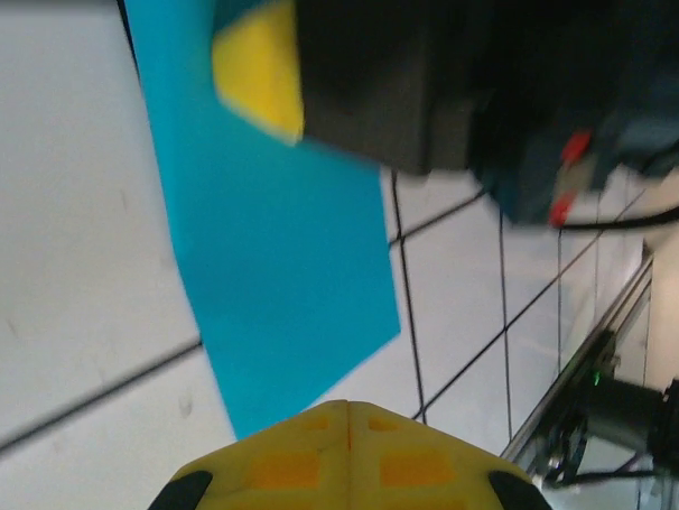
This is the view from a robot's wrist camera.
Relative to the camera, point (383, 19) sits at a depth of 10 centimetres.
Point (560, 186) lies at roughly 10 centimetres from the camera.
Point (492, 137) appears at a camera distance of 11 centimetres.
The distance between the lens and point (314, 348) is 18 centimetres.
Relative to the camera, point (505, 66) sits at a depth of 11 centimetres.
